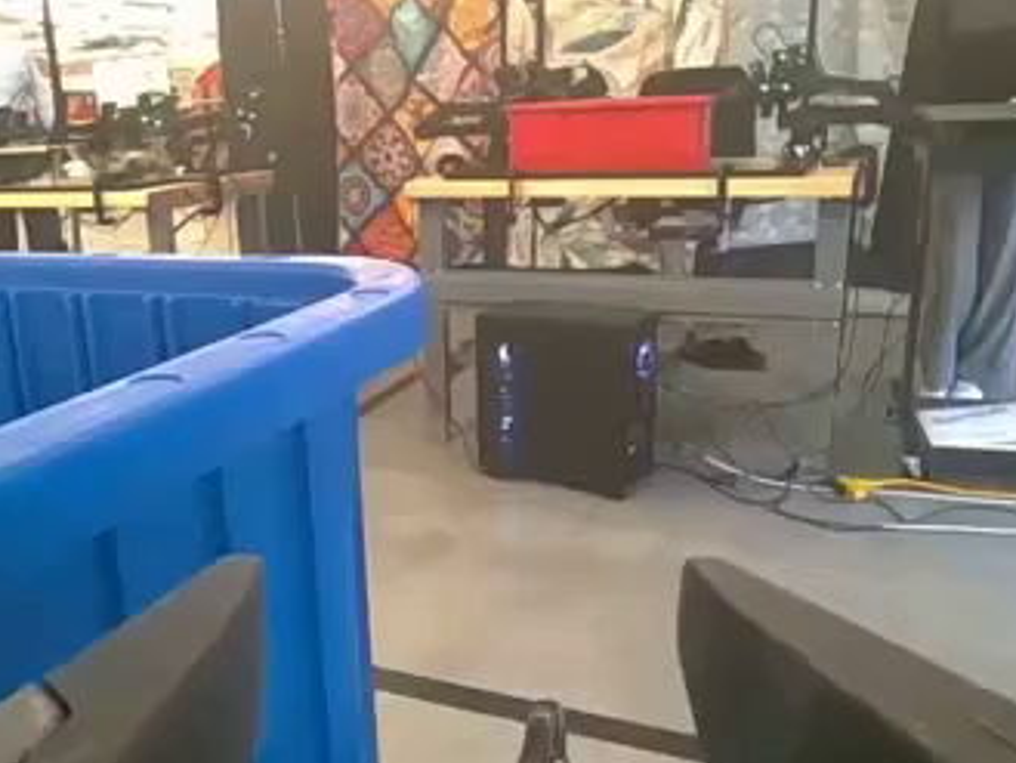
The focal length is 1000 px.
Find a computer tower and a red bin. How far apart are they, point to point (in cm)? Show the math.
Computer tower: at (563, 356), depth ≈ 279.3 cm
Red bin: at (579, 134), depth ≈ 284.7 cm
Difference in the image plane ≈ 64.4 cm
Depth difference = 284.7 − 279.3 = 5.4 cm
Total distance = √(difference in the image plane² + depth difference²) = √(64.4² + 5.4²) = 64.6 cm
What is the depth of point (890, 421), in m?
3.146
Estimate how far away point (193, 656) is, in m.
0.077
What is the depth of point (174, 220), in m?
3.389
